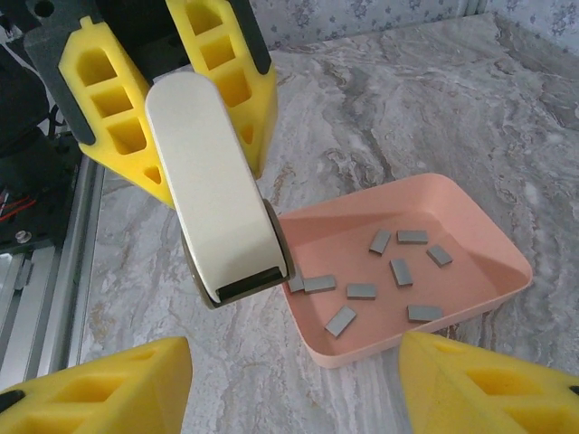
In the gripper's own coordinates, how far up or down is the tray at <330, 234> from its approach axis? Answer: It's 8.8 cm down in the gripper's frame.
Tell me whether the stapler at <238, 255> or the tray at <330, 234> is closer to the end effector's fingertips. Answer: The stapler is nearer.
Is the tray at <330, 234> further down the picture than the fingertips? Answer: No.
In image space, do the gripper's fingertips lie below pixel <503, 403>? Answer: No.
